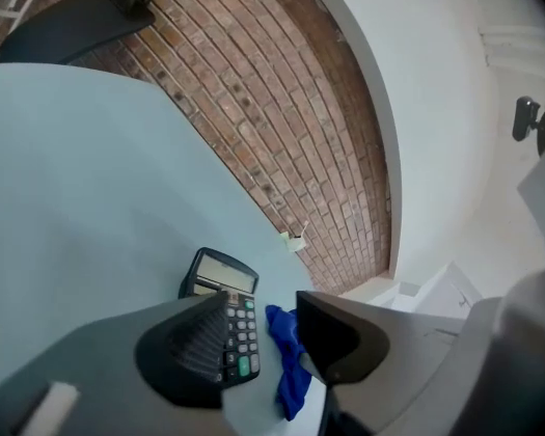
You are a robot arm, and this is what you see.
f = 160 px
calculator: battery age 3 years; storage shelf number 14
What's farther from the viewpoint: the calculator seen at (223, 274) or pixel (308, 185)?
Pixel (308, 185)
Tell me the distance from the camera to pixel (379, 146). Report lengths in mm.
674 millimetres
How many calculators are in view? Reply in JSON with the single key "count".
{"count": 1}
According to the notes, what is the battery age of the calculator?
3 years
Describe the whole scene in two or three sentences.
A wrist or hand-held camera looks past two blurry dark gripper fingers at a pale blue-grey tabletop. A dark calculator lies between the fingers, partly hidden by one of them, with a crumpled blue cloth nearby. Beyond the table are a reddish-brown brick surface and white walls, all seen at a tilt.
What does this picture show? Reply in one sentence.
A gripper's dark fingers reach over a pale table that holds a black calculator and a bright blue cloth, with a brick surface beyond it.
Estimate the distance between the camera and pixel (378, 259). Report lengths in mm.
1264 millimetres
